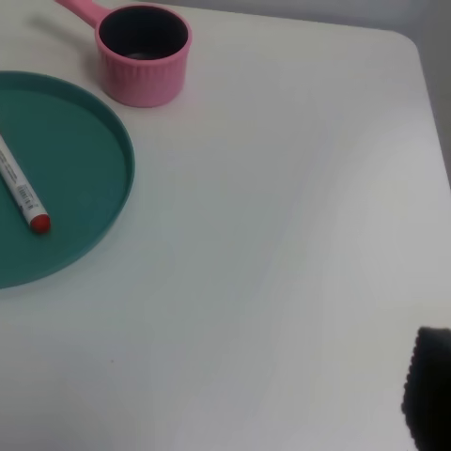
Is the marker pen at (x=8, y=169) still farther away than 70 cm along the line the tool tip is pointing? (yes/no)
No.
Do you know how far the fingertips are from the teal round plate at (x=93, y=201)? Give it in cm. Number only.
37
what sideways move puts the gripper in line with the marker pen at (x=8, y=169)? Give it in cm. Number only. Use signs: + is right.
-12
